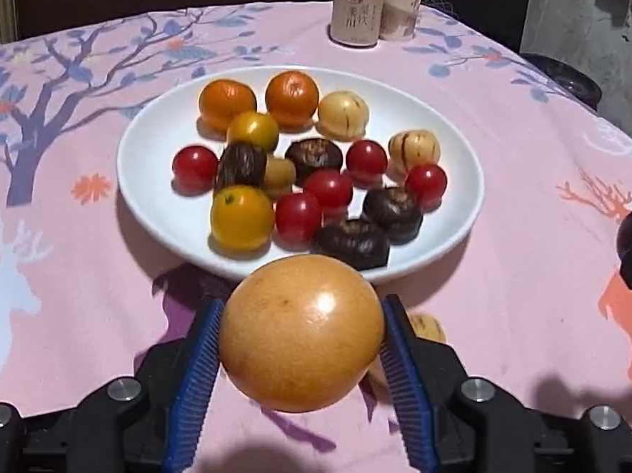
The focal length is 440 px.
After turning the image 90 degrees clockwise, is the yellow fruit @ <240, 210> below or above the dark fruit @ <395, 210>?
above
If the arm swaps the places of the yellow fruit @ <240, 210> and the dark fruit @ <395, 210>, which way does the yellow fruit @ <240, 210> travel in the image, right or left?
right
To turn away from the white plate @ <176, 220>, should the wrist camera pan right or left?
right
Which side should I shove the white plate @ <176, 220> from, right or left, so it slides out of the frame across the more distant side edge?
left
